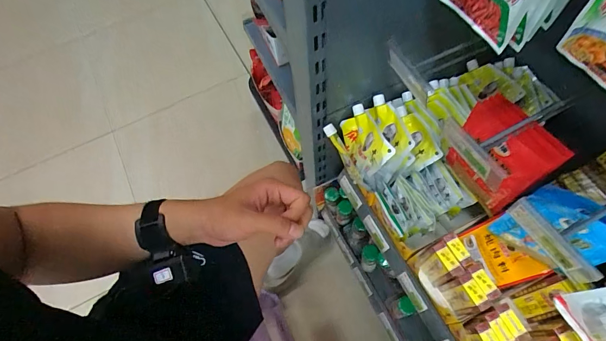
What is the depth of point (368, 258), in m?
0.865
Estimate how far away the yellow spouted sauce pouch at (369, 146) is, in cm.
66.5
